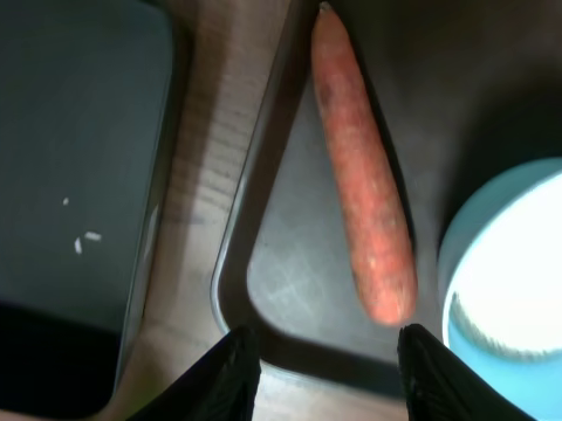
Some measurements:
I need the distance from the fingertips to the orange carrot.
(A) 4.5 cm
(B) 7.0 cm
B
